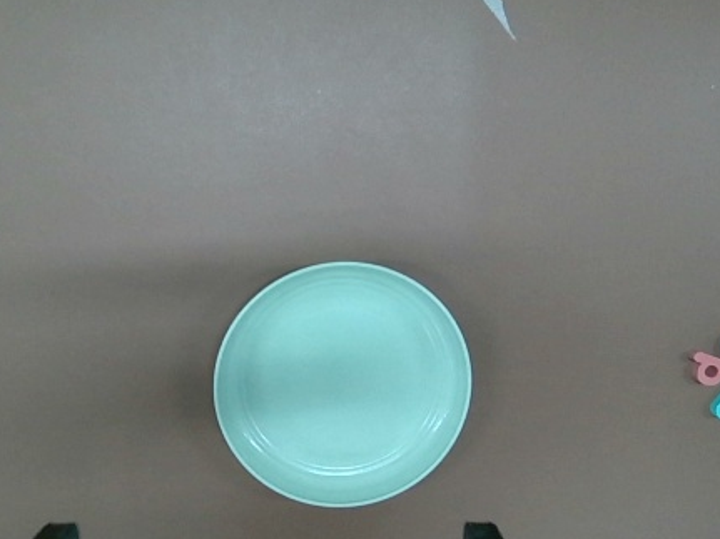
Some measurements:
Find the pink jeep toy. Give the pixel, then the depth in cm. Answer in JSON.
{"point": null, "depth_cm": null}

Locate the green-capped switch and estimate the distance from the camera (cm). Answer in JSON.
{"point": null, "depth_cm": null}

Estimate the distance between the camera and pixel <248, 456>. In cm, please. Answer in JSON.
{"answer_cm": 49.6}

Is there a green plate in this image? Answer in JSON.
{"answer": true}

Depth reading at pixel <139, 261>? In cm, please. Answer in JSON.
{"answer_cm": 48.3}

